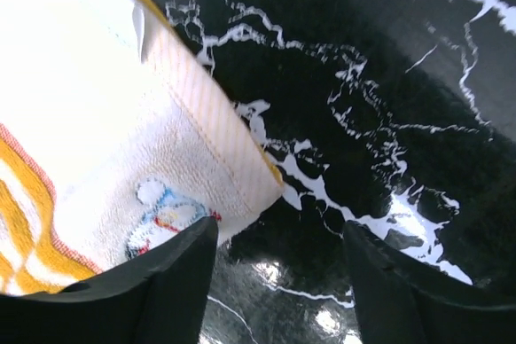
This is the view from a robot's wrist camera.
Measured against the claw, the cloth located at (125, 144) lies left.
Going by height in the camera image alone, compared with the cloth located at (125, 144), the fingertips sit lower.
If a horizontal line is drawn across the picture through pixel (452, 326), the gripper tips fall above it.
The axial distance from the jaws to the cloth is 2 cm.
